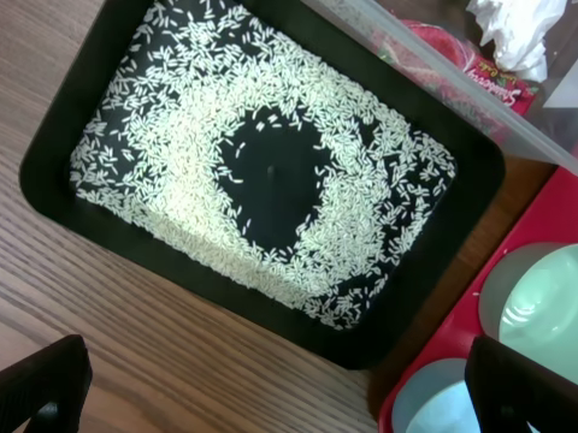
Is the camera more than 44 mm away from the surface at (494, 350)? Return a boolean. true
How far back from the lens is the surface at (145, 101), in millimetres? 259 mm
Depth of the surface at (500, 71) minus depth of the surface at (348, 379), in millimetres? -61 mm
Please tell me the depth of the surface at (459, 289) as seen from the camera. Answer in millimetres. 328 mm
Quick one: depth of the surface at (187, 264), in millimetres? 283 mm
